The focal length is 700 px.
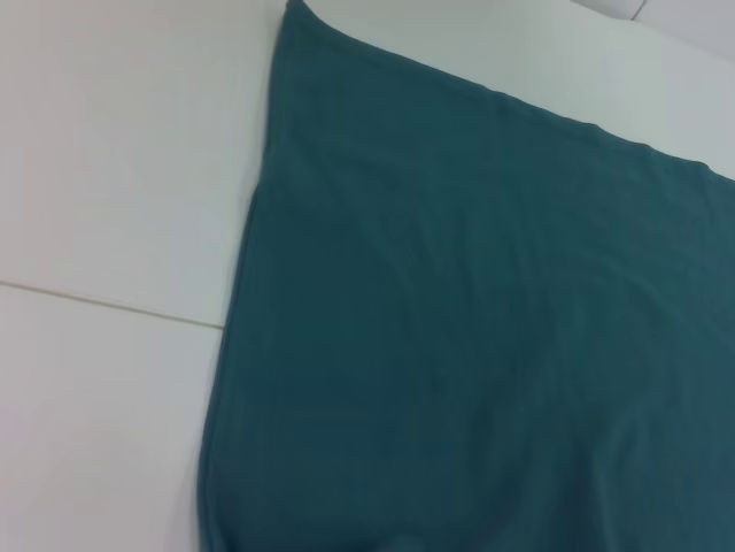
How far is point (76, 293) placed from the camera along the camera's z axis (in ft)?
0.959

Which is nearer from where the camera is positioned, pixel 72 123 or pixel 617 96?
pixel 72 123

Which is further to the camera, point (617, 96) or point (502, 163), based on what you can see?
point (617, 96)

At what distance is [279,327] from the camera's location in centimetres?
31.7

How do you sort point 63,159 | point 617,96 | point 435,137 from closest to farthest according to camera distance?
point 63,159 < point 435,137 < point 617,96

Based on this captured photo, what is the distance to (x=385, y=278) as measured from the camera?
0.366 metres

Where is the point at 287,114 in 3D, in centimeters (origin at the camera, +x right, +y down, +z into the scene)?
(-4.5, -10.3, 43.2)

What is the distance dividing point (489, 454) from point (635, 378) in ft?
0.401

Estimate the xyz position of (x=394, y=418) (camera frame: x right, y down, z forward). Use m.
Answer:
(0.015, 0.060, 0.306)

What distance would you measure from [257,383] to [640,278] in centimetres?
28.2

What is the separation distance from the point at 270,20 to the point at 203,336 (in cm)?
29.9

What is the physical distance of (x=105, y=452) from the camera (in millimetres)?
252

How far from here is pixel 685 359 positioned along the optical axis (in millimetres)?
417

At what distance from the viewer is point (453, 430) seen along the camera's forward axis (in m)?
0.314

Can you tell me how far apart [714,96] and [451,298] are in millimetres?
558

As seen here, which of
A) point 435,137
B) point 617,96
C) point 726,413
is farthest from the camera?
point 617,96

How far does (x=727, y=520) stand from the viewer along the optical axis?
34.1cm

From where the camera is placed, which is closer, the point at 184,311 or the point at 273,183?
the point at 184,311

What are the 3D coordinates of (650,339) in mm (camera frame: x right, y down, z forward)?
(172, 35, 417)

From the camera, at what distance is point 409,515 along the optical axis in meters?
0.276

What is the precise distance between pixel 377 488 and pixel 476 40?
467 millimetres

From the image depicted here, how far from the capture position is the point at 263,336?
310mm

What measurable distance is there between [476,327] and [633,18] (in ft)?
2.068
